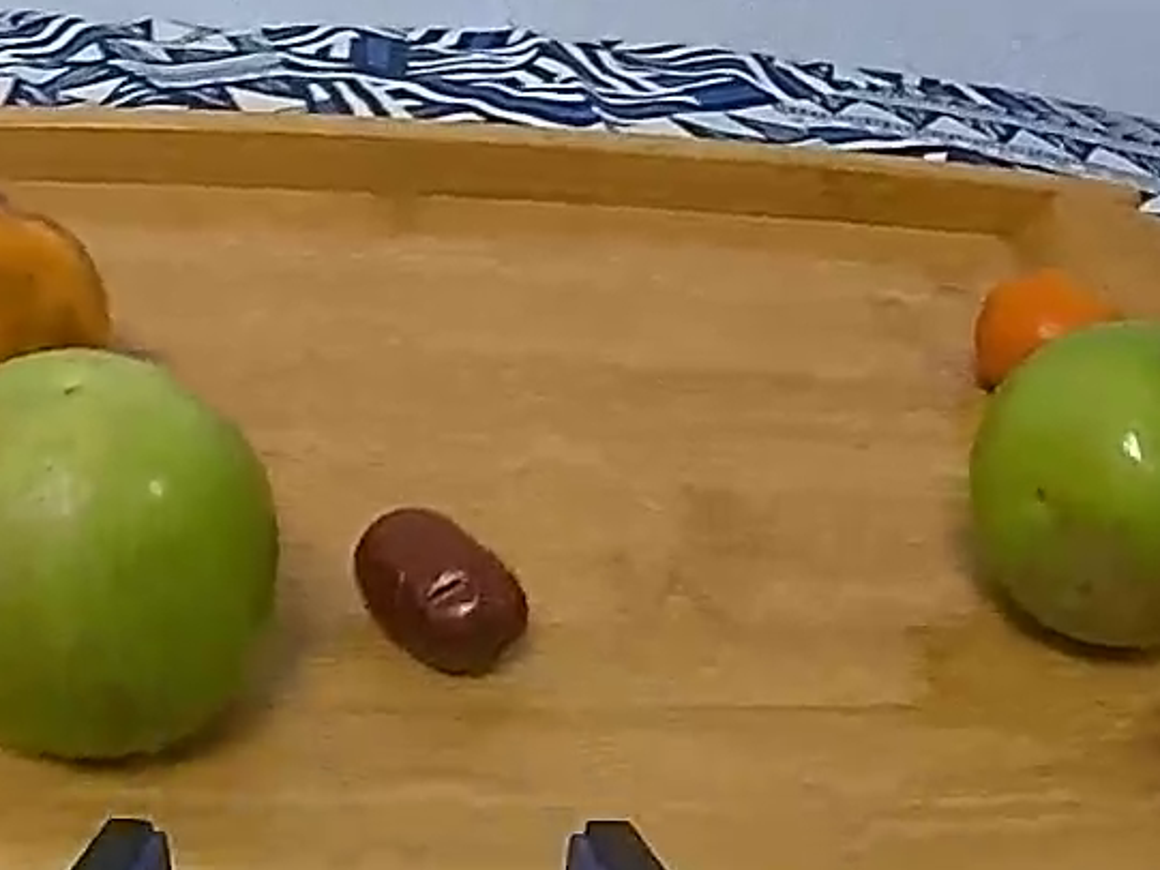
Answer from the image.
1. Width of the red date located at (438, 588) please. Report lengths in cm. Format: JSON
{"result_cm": 2.1}
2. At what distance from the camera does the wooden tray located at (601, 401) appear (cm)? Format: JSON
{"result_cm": 33.1}
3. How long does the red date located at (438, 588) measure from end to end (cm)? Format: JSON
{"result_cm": 3.1}
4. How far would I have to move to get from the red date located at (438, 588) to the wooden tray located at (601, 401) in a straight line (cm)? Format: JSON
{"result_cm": 9.3}
